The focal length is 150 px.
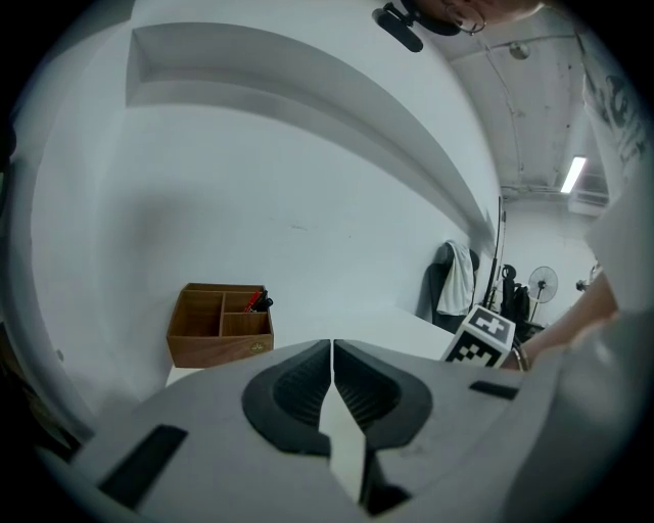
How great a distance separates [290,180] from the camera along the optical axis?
0.383 meters

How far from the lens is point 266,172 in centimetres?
34.9

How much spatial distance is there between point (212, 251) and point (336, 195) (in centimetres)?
38.1

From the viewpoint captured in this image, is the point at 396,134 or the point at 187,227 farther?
the point at 396,134

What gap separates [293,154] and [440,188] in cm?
90.3

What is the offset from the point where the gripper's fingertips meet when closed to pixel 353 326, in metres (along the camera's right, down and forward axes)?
(0.074, 0.162, 0.371)

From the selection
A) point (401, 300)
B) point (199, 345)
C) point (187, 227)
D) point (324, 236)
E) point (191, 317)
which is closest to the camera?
point (199, 345)

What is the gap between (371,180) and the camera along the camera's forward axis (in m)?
0.510

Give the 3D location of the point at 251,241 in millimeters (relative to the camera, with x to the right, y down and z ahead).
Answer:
(-193, -50, 365)

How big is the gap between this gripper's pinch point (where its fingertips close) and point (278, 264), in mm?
334

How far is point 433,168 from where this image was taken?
2.028ft

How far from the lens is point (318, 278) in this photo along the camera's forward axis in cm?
47.6

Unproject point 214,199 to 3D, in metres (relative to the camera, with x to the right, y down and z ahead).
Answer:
(-0.271, -0.147, 0.303)

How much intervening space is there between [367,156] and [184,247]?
623 mm

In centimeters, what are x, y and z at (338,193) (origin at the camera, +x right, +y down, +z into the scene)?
(3.3, -21.3, 45.9)

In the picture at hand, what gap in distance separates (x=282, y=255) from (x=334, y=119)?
0.476 metres

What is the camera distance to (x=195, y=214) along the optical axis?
0.287 metres

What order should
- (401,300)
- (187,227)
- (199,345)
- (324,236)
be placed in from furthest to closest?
1. (401,300)
2. (324,236)
3. (187,227)
4. (199,345)

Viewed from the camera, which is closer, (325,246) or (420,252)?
(325,246)

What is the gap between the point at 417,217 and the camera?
2.229 ft

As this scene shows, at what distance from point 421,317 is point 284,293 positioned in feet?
3.023

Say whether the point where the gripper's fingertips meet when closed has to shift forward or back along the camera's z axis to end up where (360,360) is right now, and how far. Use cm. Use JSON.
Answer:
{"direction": "back", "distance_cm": 3.6}

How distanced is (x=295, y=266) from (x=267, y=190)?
0.718 ft

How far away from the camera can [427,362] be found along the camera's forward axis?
62 mm

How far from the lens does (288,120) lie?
13.36 inches

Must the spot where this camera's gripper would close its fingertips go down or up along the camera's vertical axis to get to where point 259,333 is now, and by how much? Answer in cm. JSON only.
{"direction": "down", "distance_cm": 10.2}

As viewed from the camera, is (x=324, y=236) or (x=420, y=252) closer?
(x=324, y=236)
